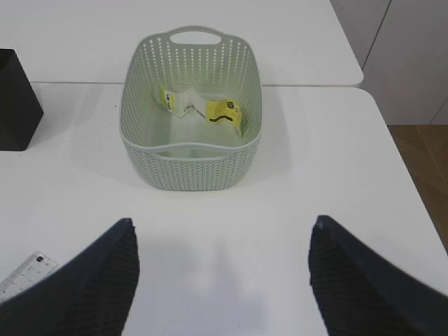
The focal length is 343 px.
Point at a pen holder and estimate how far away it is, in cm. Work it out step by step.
Pixel: (17, 98)
Edge pixels: (21, 66), (21, 150)
Span in pixels = 150 - 66 = 84 px
Real span ≈ 10.4 cm
Distance from the camera = focal length * real span / span in pixels = 343 * 10.4 / 84 = 42.5 cm
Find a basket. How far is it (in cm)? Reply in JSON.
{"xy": [192, 161], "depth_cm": 34.8}
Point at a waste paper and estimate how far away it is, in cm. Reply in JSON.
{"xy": [224, 114], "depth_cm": 47.6}
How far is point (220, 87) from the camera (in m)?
0.520
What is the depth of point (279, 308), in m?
0.329
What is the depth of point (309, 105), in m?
0.517
